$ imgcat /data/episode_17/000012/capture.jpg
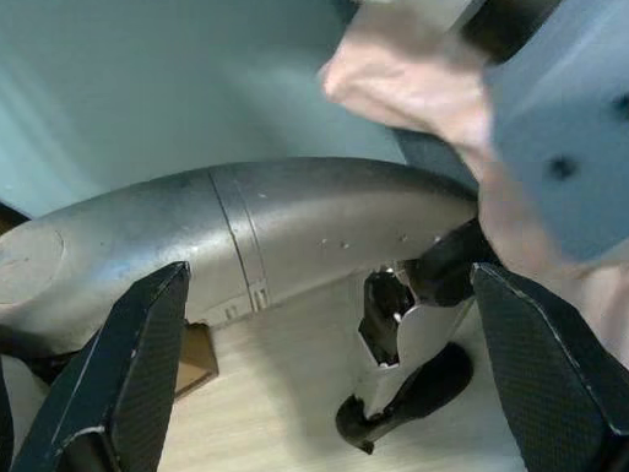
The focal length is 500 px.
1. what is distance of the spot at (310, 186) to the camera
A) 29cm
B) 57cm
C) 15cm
A)
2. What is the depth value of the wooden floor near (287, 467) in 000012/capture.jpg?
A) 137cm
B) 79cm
B)
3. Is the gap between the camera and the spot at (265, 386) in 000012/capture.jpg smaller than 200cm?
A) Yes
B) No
A)
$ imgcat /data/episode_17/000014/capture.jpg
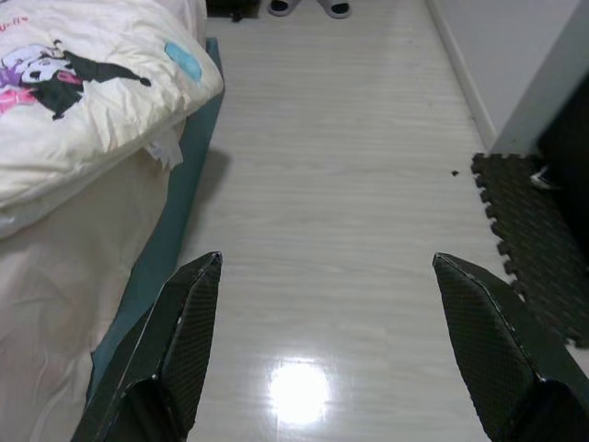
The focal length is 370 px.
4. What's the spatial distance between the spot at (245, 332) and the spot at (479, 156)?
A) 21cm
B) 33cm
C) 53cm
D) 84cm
D)
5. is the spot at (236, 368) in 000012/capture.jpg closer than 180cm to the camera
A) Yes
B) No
A)
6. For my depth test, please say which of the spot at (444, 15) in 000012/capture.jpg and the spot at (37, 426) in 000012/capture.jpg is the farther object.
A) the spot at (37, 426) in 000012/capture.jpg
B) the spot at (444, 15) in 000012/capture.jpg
B)
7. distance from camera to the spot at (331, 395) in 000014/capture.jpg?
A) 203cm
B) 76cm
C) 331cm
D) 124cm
B)
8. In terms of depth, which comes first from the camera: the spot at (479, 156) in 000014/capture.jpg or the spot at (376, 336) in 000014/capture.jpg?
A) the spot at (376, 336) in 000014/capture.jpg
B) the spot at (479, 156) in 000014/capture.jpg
A)
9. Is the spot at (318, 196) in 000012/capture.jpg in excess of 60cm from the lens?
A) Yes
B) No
B)
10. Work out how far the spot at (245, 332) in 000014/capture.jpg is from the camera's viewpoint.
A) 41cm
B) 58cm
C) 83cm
C)
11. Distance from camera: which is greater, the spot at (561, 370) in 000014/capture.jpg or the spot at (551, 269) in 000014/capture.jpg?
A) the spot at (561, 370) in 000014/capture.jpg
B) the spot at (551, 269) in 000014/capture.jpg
B)
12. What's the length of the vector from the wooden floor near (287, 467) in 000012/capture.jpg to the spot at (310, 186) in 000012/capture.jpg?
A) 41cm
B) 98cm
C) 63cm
C)
